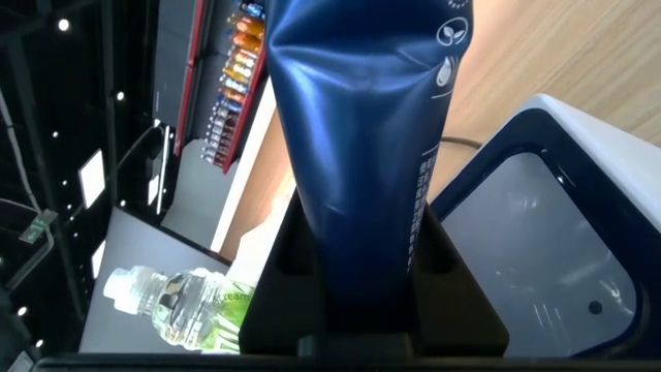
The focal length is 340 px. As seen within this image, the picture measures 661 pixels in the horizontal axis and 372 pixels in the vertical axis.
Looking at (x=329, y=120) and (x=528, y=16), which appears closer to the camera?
(x=329, y=120)

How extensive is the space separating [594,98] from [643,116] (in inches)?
1.25

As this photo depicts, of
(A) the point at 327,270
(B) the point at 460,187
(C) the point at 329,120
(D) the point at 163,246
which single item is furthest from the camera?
(D) the point at 163,246

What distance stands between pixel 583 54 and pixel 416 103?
0.216 m

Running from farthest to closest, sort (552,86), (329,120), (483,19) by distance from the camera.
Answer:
(483,19)
(552,86)
(329,120)

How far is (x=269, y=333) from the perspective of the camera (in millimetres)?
66

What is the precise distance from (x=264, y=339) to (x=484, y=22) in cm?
36.0

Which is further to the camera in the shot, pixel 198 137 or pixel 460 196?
pixel 198 137

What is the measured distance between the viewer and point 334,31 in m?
0.049

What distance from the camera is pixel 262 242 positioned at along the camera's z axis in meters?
0.427

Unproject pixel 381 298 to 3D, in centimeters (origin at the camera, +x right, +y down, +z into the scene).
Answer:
(1.2, 2.7, 7.9)

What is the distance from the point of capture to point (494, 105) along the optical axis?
26.9 centimetres

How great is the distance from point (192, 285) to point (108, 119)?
391.2cm

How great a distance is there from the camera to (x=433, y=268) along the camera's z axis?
8.6 cm

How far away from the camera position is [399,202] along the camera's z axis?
6.2 centimetres

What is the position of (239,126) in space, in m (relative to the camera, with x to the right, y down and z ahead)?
(-0.560, -0.361, 2.089)

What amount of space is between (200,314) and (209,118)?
2068mm

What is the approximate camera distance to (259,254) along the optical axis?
0.429 metres

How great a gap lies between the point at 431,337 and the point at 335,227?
0.028 m

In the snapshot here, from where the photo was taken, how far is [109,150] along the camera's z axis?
3683 mm

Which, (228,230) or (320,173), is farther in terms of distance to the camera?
(228,230)

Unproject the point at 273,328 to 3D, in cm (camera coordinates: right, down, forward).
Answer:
(-1.1, 2.9, 6.7)

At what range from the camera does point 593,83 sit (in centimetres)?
18.9
